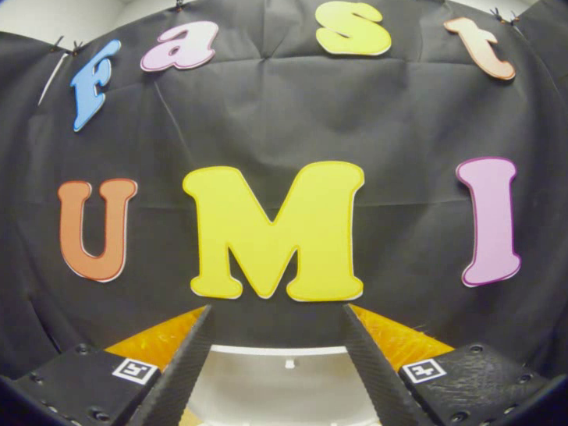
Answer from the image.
range to the surface at column 474, row 136 (inches)	15.9
depth of the surface at column 342, row 143 (inches)	18.2
the surface at column 113, row 264 depth (from camera) (inches)	19.2
